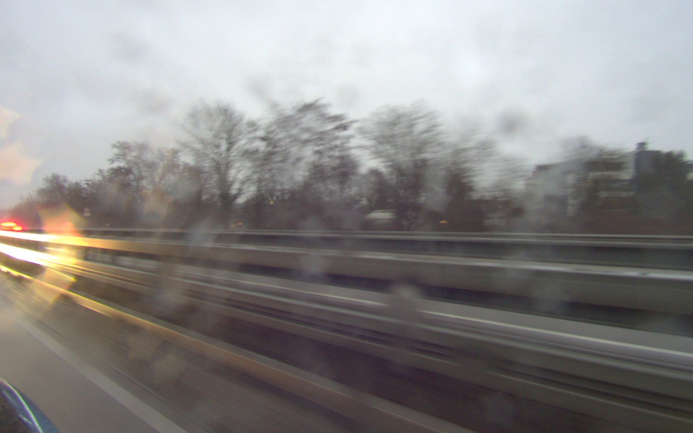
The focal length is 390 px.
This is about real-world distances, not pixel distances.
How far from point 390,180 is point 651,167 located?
66402 millimetres

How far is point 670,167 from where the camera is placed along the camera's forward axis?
2458 inches

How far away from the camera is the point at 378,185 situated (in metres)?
24.1

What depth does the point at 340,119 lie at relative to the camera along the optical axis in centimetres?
205

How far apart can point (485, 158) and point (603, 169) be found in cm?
1772

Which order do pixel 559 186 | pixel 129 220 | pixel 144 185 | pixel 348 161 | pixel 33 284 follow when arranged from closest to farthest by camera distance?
pixel 33 284
pixel 348 161
pixel 559 186
pixel 144 185
pixel 129 220

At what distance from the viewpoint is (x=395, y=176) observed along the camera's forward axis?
79.3 feet

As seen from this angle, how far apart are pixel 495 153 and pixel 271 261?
1440 cm

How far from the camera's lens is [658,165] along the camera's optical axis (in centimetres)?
6369

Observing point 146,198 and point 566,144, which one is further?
point 146,198

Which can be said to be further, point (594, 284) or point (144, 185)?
point (144, 185)

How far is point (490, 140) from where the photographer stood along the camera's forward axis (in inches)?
821

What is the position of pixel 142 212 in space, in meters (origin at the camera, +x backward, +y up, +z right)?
(-47.97, 0.47, -25.35)

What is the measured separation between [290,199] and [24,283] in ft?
90.5

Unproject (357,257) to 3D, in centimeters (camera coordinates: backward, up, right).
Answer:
(-480, -49, 13)

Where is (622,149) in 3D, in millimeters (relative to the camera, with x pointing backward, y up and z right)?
(-33406, 5502, 23161)

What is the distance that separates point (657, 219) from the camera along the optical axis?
1768cm

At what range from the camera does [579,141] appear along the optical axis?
3430cm

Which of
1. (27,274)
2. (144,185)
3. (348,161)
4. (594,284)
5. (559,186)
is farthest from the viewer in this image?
(144,185)

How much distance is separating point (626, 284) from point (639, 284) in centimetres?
6

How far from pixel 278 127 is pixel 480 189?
19966mm

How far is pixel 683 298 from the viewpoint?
196 cm

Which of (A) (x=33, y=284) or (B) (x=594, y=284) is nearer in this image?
(B) (x=594, y=284)
